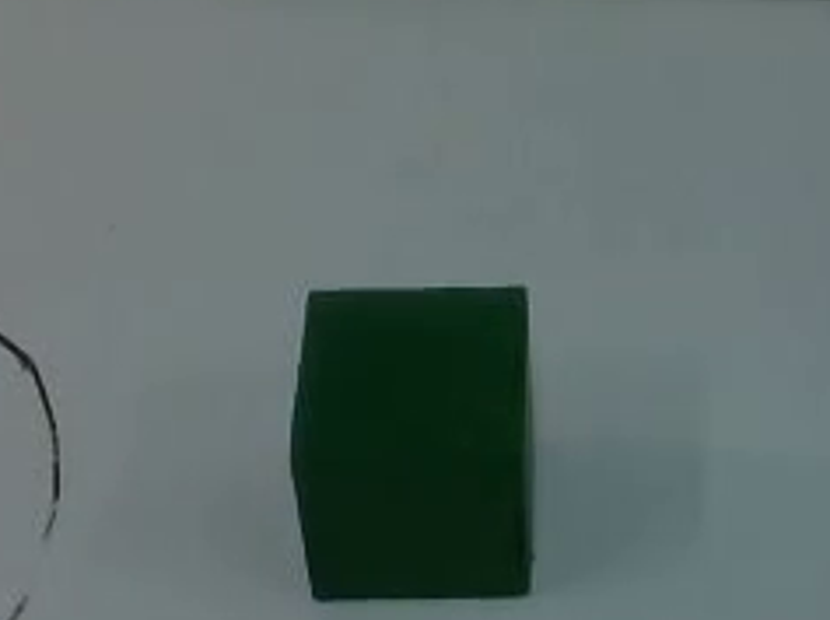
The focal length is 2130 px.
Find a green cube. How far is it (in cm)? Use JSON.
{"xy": [407, 439], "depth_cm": 43.5}
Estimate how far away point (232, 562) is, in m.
0.480
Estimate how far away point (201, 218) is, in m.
0.558
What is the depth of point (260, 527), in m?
0.487
